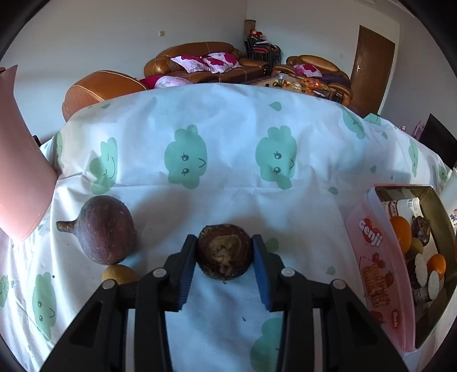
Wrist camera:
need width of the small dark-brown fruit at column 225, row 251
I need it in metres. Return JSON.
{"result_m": 0.03}
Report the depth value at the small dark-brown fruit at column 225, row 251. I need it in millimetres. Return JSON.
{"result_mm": 100}
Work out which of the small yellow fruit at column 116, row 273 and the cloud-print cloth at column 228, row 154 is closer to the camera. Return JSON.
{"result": "small yellow fruit"}
